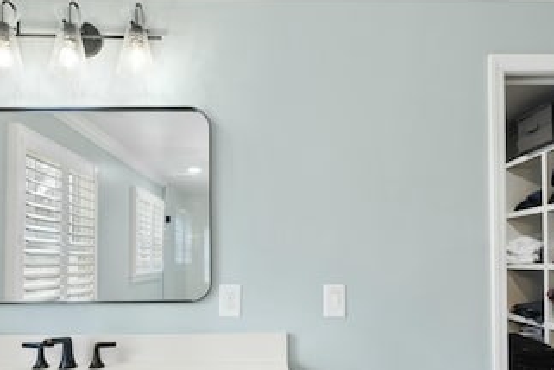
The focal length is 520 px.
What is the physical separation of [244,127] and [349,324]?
2.81ft

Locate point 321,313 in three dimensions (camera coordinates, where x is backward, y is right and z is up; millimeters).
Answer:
(-1927, 171, -493)

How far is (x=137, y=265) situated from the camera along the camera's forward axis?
1946 millimetres

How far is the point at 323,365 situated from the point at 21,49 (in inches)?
65.9

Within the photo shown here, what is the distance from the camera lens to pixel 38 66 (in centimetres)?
207

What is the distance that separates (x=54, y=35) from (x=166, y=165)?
2.16 feet

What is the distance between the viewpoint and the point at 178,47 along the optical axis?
2083mm

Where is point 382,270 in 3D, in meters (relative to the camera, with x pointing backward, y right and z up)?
(-1.96, 0.40, -0.33)

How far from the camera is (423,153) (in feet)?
6.64

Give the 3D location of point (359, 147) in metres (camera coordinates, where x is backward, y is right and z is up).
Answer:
(-2.03, 0.32, 0.13)

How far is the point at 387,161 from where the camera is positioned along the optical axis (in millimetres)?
2021

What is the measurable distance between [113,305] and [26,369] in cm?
37

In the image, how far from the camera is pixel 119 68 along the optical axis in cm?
202

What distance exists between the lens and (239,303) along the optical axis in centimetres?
193

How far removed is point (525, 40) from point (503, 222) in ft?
2.34

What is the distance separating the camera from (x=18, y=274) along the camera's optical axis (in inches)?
76.2

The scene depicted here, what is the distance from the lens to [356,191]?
6.58 ft

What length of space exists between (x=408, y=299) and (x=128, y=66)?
1.36 meters
